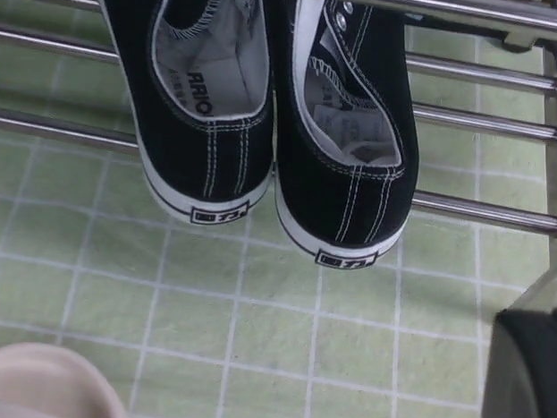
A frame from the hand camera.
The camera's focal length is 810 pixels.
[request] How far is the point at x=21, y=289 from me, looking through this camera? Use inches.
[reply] 18.6 in
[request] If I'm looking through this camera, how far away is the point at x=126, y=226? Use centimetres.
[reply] 50.0 cm
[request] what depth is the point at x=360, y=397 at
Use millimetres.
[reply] 471 mm
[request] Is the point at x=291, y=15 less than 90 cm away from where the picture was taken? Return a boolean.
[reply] true
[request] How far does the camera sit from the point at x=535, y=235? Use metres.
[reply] 0.533 m
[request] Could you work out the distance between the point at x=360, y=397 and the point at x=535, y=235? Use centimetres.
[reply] 15.9 cm
